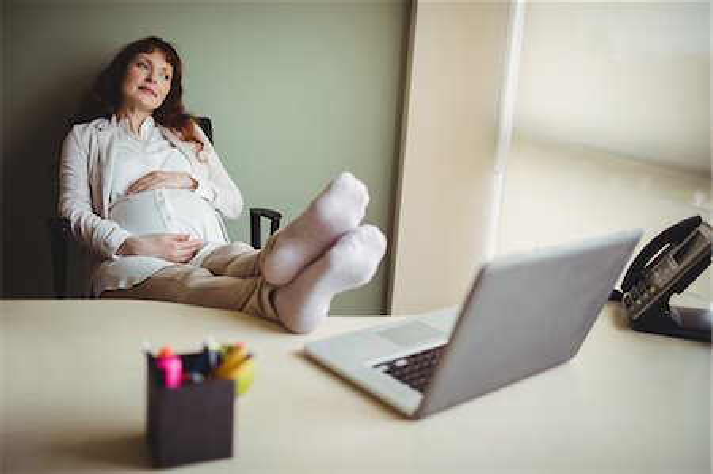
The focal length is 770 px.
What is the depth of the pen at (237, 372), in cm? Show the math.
Edge pixels: (237, 342), (238, 396)
Actual size parallel to the image plane ≈ 6.5 cm
Size in pixels = sqrt((238 - 237)^2 + (396 - 342)^2) = 54 px
Depth = focal length * actual size / size in pixels = 770 * 6.5 / 54 = 92.7 cm
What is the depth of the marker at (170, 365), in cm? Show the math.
Edge pixels: (163, 346), (177, 387)
Actual size parallel to the image plane ≈ 4.9 cm
Size in pixels = sqrt((177 - 163)^2 + (387 - 346)^2) = 43 px
Depth = focal length * actual size / size in pixels = 770 * 4.9 / 43 = 87.7 cm
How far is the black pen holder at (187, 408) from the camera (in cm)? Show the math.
Edge pixels: (154, 355), (154, 466)
Actual size parallel to the image plane ≈ 12.5 cm
Size in pixels = 466 - 355 = 111 px
Depth = focal length * actual size / size in pixels = 770 * 12.5 / 111 = 86.7 cm
